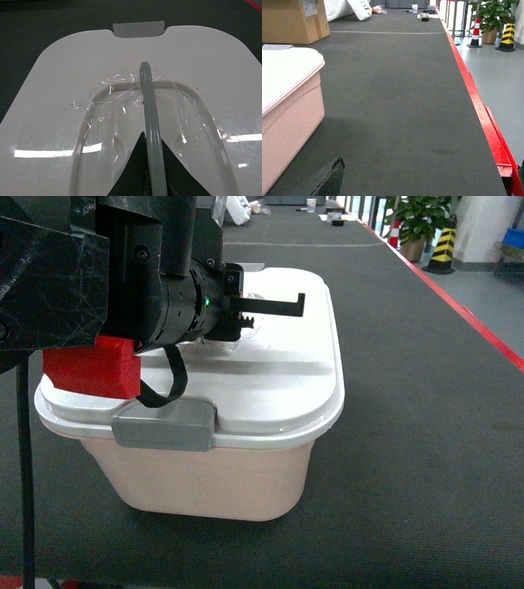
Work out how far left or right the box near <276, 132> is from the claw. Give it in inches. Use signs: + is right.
-8.3
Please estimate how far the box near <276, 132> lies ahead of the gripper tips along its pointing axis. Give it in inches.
7.4
